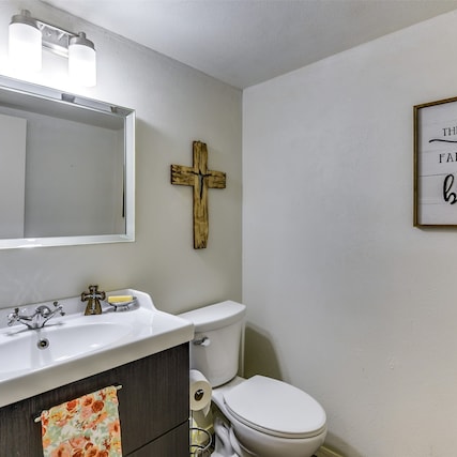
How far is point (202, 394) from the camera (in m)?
1.383
